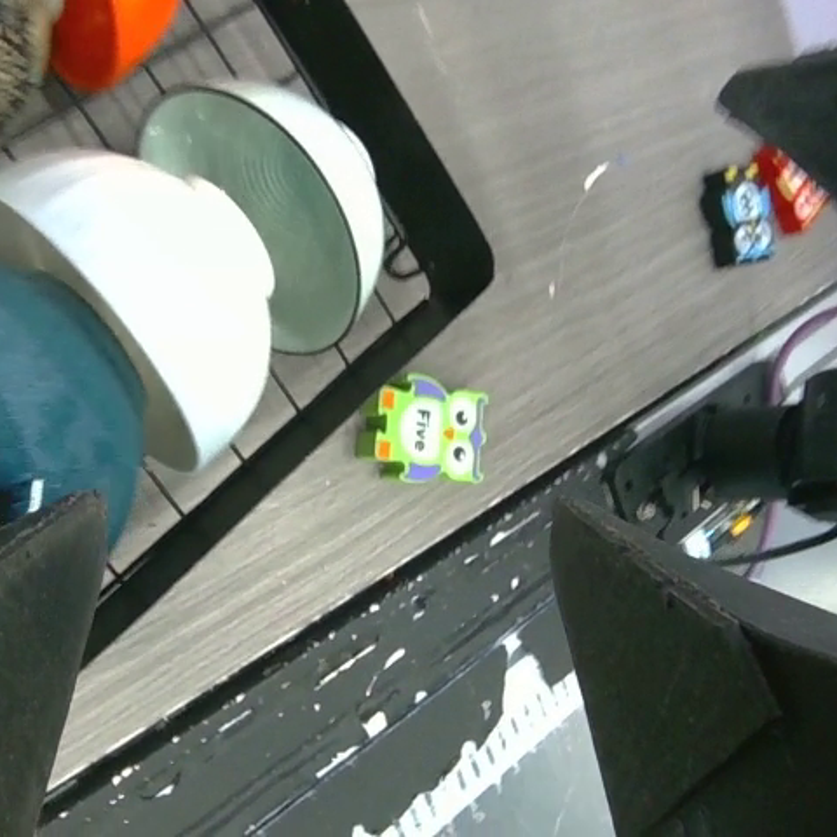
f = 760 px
> Camera-relative depth: does the white bowl near 135,234 move closer or farther to get to the green toy?
1: farther
2: closer
1
> Say whether the white bowl near 135,234 appears up or down from the green toy in the image.
1: down
2: up
2
> For the gripper to line itself up with the green toy, does it need to move left or right?
1: left
2: right
2
> Left or right: which way does the white bowl near 135,234 travel to reach the green toy in this shot?
1: right
2: left
1
